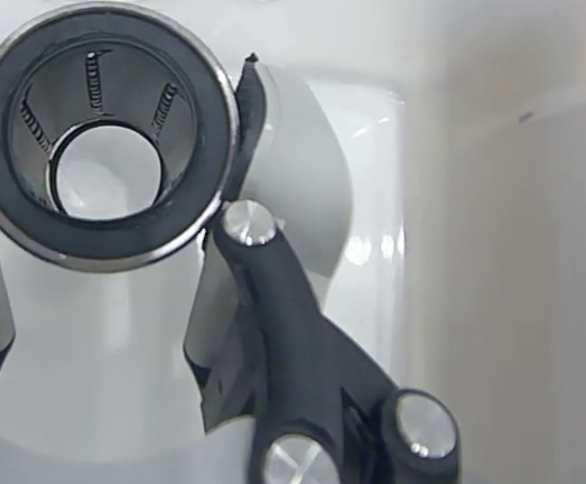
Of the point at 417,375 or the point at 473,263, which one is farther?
the point at 417,375

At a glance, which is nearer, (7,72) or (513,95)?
(7,72)

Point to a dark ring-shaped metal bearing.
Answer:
(102, 148)

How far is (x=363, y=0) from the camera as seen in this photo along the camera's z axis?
15.1cm

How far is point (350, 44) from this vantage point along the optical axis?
0.180m

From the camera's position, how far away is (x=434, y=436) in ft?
0.275

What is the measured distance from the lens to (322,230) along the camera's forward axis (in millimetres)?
104

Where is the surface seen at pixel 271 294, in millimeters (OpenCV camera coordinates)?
(-4, 8, 85)

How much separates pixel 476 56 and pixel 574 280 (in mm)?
70

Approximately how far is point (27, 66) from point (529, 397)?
5.61 inches

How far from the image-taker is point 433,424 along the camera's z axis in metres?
0.085

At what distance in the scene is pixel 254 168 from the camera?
101mm

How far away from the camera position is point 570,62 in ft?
0.468

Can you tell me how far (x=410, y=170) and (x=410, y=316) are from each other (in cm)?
4.9

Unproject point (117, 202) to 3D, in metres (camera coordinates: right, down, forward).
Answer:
(-0.060, -0.012, 0.181)

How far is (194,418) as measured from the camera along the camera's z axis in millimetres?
187

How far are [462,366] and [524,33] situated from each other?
0.316 feet

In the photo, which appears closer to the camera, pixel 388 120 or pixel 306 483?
pixel 306 483
